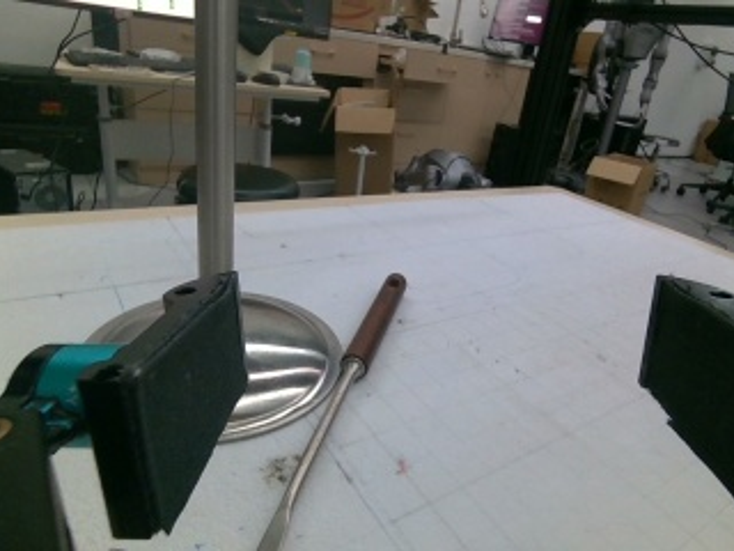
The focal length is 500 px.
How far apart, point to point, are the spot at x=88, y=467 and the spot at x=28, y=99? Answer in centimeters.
287.5
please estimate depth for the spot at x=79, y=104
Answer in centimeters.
254.5
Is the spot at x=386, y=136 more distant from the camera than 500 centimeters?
nope
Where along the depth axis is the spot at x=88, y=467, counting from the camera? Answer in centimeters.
22.3
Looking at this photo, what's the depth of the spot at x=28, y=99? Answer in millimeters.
2486
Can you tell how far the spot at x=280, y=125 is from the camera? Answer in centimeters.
278.1
